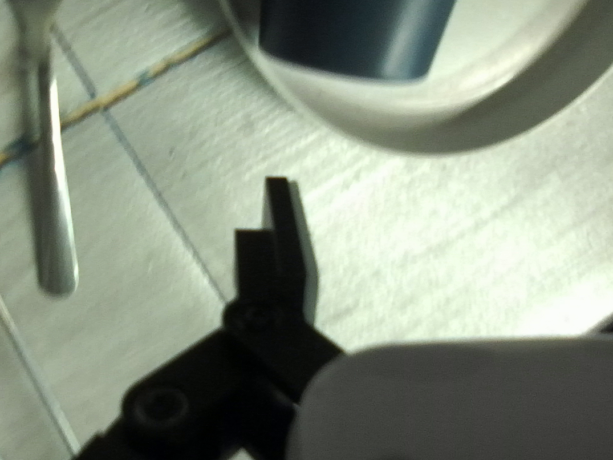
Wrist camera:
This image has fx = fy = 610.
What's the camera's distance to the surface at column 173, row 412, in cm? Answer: Roughly 9.3 centimeters.
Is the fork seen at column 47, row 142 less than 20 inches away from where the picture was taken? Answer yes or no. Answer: yes
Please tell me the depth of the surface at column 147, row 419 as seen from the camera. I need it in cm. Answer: Maybe 9.1 centimeters.
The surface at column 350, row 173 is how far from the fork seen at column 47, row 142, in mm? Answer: Approximately 140 millimeters.
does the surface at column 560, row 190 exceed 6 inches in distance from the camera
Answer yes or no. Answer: yes
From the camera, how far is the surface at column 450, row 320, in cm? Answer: I'd estimate 36.6 centimeters.
